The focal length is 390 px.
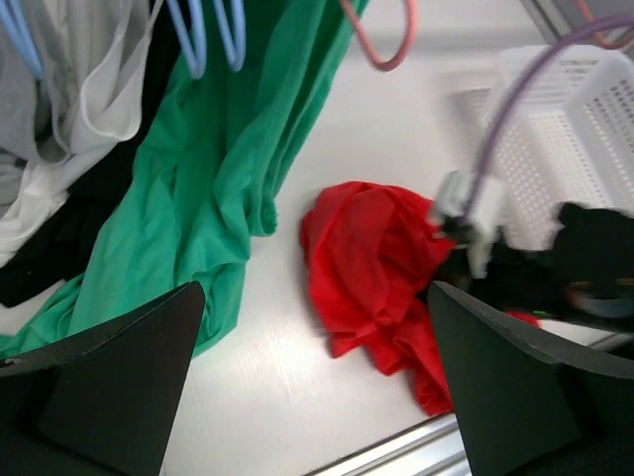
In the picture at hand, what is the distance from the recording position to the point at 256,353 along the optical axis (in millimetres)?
408

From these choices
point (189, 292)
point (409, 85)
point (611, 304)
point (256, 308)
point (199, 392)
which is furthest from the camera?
point (409, 85)

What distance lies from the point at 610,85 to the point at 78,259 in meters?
0.776

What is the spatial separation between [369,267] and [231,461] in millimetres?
231

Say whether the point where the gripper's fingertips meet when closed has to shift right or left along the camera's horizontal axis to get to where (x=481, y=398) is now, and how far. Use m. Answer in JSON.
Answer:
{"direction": "right", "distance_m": 0.045}

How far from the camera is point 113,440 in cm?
8.7

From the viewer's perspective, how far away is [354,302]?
408mm

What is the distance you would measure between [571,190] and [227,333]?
21.84 inches

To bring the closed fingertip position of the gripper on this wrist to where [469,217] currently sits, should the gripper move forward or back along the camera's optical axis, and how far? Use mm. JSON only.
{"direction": "forward", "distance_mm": 125}

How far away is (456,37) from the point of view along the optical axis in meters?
0.667

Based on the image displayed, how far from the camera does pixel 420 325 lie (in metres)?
0.402

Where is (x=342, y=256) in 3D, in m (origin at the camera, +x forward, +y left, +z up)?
(0.405, -0.024, -0.013)

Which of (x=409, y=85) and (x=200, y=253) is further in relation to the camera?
(x=409, y=85)

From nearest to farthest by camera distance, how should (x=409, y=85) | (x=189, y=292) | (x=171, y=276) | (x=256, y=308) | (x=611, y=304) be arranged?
(x=189, y=292), (x=611, y=304), (x=171, y=276), (x=256, y=308), (x=409, y=85)

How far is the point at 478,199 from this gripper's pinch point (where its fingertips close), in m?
0.181

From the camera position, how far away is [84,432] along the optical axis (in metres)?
0.076

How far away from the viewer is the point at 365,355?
1.428 feet

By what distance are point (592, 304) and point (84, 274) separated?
1.356 ft

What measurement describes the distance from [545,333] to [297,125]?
222 millimetres

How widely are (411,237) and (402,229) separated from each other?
13 millimetres

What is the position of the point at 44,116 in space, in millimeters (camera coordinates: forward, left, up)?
(323, 232, 107)

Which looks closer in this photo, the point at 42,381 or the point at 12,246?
the point at 42,381

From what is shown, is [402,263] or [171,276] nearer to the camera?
[171,276]

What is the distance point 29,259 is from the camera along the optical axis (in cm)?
35.2

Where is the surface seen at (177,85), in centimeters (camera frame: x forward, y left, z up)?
(35.1, 12.9, 14.4)

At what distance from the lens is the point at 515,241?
0.540 metres

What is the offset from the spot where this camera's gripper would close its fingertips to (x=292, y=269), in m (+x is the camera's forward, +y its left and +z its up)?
(0.300, 0.029, -0.012)
